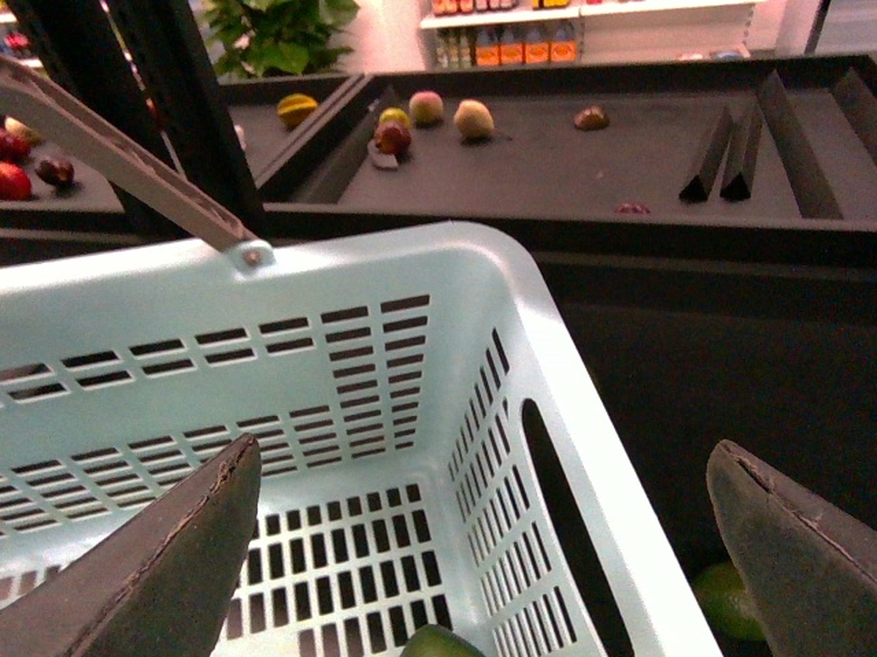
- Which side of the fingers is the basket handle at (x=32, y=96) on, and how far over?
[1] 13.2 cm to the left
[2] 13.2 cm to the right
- 1
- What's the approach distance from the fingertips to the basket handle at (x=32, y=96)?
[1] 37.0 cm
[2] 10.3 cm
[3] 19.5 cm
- 2
